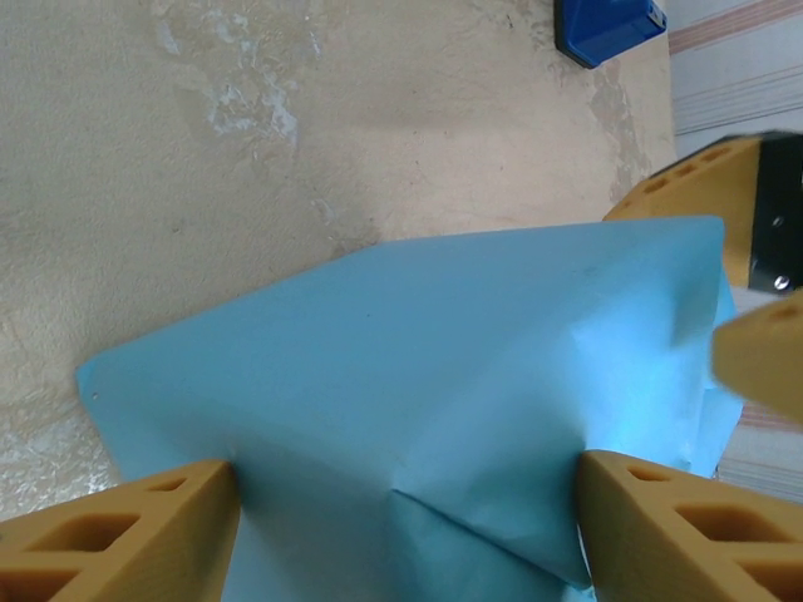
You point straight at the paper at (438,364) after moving 0.007 meters to the right and 0.023 meters up.
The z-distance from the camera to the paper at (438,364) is 0.087 meters.
